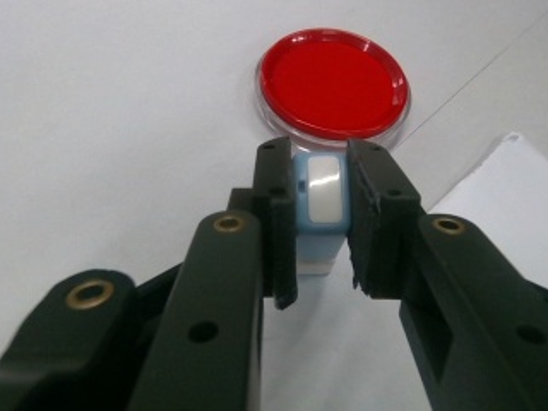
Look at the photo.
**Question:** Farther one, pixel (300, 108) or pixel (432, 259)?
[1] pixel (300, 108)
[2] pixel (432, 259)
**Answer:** 1

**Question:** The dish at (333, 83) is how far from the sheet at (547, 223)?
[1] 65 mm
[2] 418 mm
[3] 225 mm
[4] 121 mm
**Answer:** 4

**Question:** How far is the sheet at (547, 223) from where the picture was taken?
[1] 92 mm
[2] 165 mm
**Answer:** 2

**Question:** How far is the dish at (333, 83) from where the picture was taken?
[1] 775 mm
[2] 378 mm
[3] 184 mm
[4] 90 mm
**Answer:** 3

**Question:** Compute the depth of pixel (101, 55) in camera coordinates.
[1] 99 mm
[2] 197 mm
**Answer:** 2

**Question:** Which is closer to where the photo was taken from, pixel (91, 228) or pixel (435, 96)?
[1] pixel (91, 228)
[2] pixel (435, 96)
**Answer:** 1

